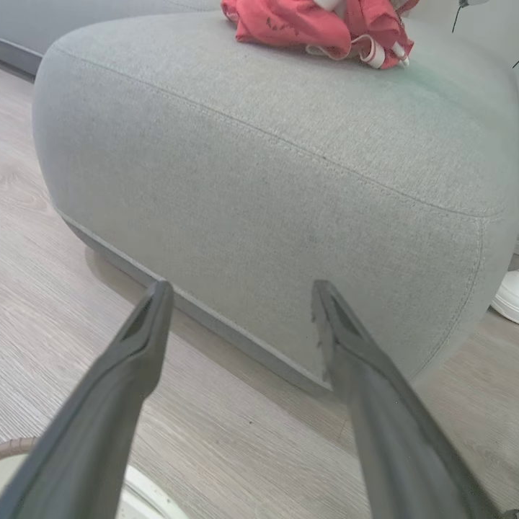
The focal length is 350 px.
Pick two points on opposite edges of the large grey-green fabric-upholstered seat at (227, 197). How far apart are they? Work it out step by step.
True span ≈ 53.6 cm
Endpoints: (48, 188), (518, 213)
Apparent span = √((518 - 48)² + (213 - 188)²) = 471 px
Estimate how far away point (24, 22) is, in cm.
96.5
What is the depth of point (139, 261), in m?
0.447
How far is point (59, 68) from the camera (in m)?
0.382
